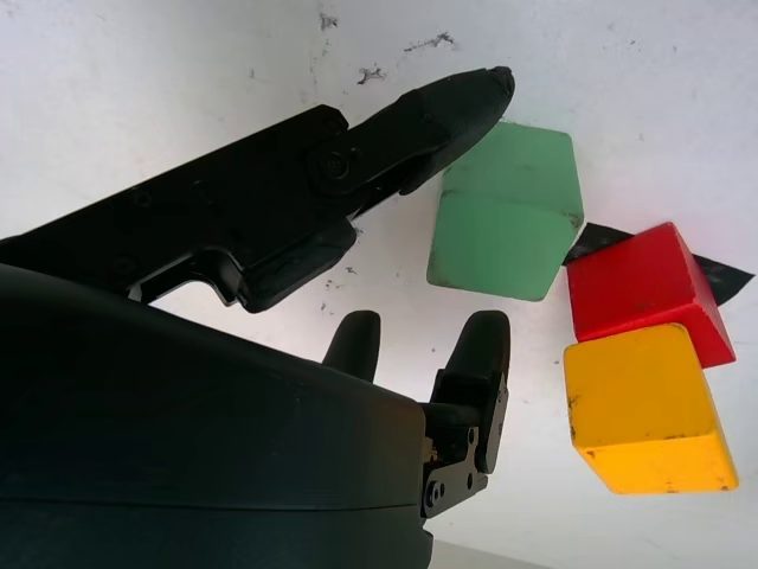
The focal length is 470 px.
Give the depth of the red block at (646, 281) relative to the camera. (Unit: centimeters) It's about 19.0cm away.
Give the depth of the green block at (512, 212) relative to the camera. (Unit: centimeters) It's about 15.8cm away.
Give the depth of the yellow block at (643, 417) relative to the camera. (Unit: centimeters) It's about 16.3cm away.
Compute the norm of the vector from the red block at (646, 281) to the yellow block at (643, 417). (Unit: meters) Best guess: 0.058m.
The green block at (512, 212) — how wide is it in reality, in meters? Close to 0.047m.
